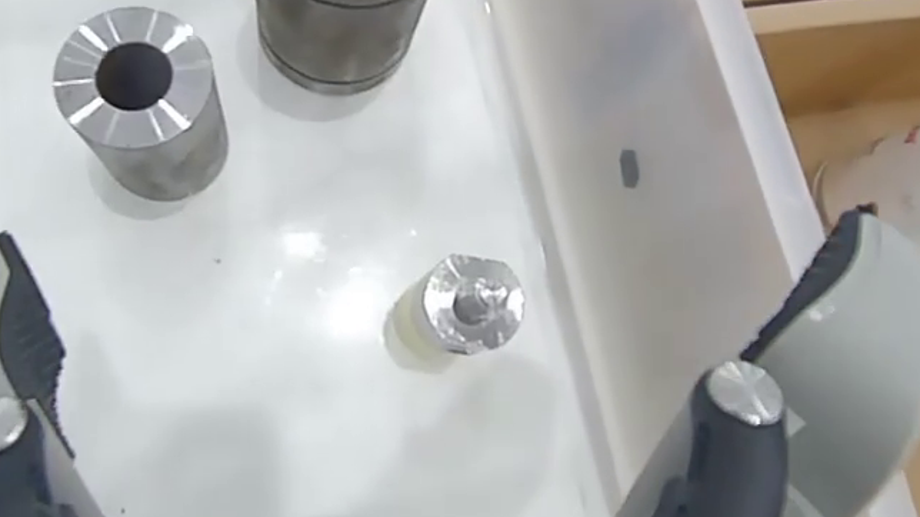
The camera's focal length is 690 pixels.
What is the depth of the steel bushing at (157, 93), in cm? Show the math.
Physical span ≈ 3.6 cm
Endpoints: (91, 148), (208, 52)
Span in the image = √((208 − 91)² + (148 − 52)²) = 151 px
Distance from the camera = focal length × physical span / span in the image = 690 × 3.6 / 151 = 16.5 cm
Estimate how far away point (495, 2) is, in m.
0.237
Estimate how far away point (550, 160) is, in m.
0.218
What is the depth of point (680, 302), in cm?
15.9
